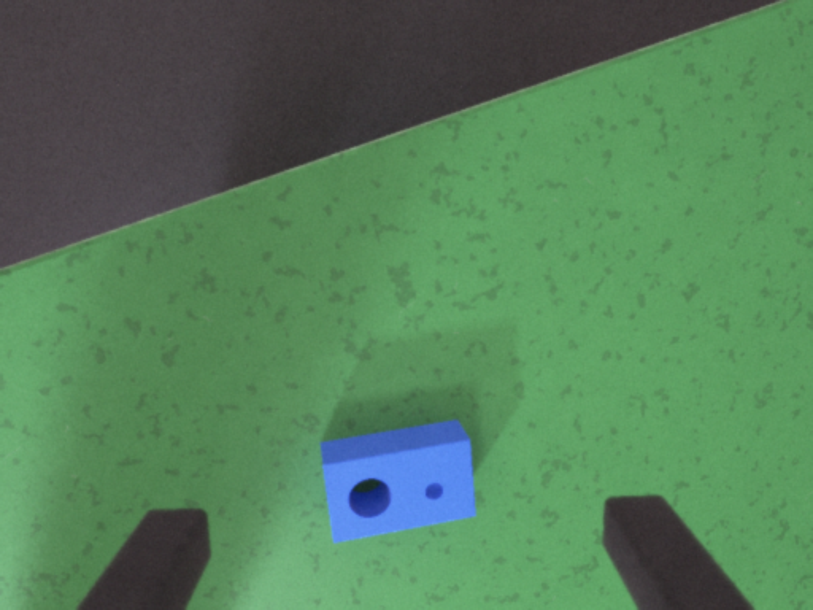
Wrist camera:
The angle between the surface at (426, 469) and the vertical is 90°.
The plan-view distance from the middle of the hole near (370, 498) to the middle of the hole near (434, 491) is 1.2 inches.
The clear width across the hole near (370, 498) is 0.8 inches.
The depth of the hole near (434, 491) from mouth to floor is 0.2 inches.
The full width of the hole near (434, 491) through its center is 0.4 inches.
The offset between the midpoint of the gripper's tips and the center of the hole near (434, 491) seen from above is 3.9 inches.
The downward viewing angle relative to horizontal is 73°.
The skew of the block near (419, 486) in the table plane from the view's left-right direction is 5°.
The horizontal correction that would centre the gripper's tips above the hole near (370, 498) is 3.6 inches.
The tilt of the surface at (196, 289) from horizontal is 0°.
